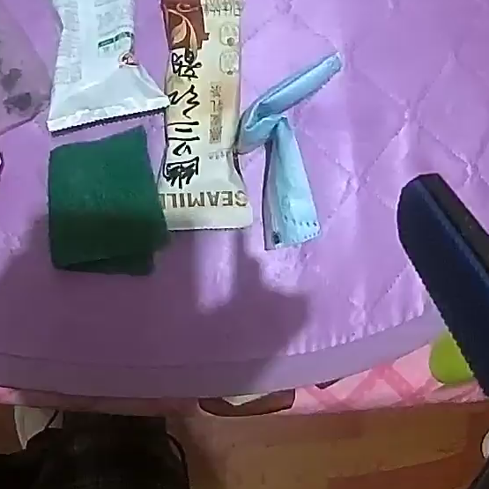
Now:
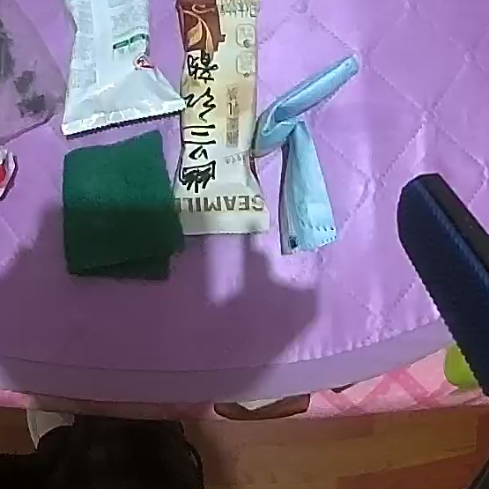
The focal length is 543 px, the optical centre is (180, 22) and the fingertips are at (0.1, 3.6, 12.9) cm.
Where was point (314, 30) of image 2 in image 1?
[298, 29]
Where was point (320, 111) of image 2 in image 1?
[303, 108]
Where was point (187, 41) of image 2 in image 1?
[171, 40]
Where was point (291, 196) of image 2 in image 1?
[274, 192]
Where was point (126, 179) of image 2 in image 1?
[111, 175]
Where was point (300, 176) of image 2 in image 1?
[283, 172]
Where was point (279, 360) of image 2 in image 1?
[266, 356]
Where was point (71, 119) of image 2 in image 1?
[57, 115]
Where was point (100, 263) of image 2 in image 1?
[85, 258]
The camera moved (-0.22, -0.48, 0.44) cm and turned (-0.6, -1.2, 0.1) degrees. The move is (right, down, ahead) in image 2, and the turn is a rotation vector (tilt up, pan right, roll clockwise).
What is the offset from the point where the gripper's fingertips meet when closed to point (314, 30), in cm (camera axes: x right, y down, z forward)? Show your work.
Same point in image 1: (298, 29)
Lens distortion: small
With the camera's turn undone = (298, 29) rotated by (0.6, 1.2, -0.1) degrees = (310, 23)
Disparity in y = 23 - 30 = -7 px, too small to triangulate
Depth by eye ~ 36.4 cm
Right of the camera ~ 9.2 cm
Down from the camera ~ 0.6 cm
From the fingertips = (right, down, depth) - fingertips = (9.2, 0.6, 36.4) - (0.1, 3.6, 12.9) = (9.1, -3.0, 23.5) cm
Between the fingers? no
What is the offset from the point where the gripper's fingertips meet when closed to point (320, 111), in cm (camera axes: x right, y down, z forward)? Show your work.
Same point in image 1: (303, 108)
Lens distortion: small
With the camera's turn undone = (303, 108) rotated by (0.6, 1.2, -0.1) degrees = (315, 102)
Disparity in y = 102 - 111 = -9 px, too small to triangulate
Depth by eye ~ 33.3 cm
Right of the camera ~ 8.8 cm
Down from the camera ~ 5.6 cm
From the fingertips = (right, down, depth) - fingertips = (8.8, 5.6, 33.3) - (0.1, 3.6, 12.9) = (8.7, 2.0, 20.4) cm
Between the fingers? no
